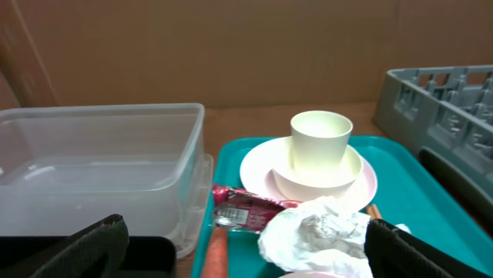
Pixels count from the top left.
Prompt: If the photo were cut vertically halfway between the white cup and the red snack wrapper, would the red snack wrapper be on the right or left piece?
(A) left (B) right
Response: A

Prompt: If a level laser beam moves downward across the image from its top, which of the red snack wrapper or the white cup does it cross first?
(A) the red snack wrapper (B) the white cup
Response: B

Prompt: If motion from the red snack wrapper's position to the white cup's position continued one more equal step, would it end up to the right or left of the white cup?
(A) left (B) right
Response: B

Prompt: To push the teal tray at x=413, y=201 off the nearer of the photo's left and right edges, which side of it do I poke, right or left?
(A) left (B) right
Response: A

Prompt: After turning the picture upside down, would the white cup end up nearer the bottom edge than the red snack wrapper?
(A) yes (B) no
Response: A

